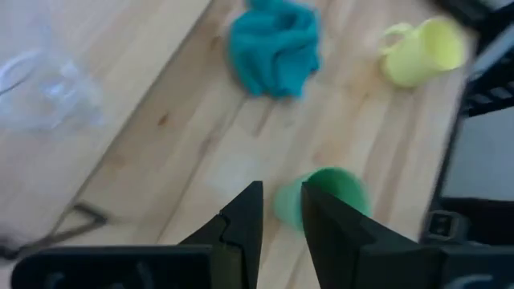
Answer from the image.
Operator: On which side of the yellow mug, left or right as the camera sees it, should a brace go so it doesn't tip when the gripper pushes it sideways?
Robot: right
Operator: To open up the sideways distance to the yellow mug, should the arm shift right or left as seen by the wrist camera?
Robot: left
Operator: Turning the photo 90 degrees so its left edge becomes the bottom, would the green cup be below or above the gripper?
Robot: above
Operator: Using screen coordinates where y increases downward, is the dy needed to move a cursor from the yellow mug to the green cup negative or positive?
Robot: positive
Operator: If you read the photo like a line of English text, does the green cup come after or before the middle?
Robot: after
